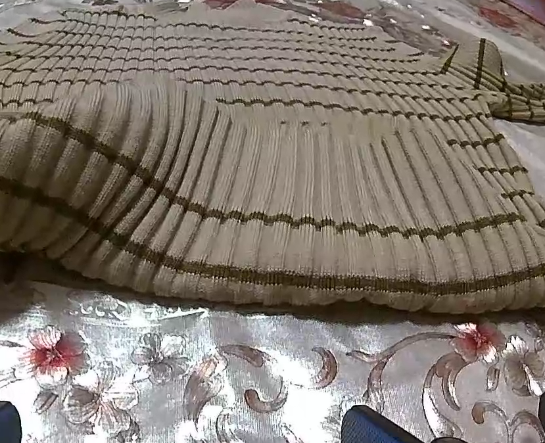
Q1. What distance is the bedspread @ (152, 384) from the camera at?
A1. 16.8 centimeters.

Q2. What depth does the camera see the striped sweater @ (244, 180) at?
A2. Maybe 22.4 centimeters.

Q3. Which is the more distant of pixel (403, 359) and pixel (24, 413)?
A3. My answer is pixel (403, 359).

